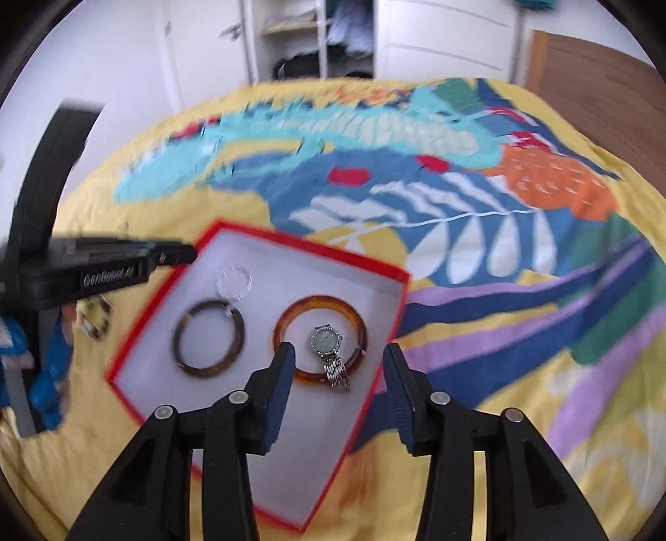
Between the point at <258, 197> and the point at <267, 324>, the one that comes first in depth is the point at <267, 324>.
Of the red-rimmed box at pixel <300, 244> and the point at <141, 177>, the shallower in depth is the red-rimmed box at pixel <300, 244>.
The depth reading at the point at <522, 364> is 17 cm.
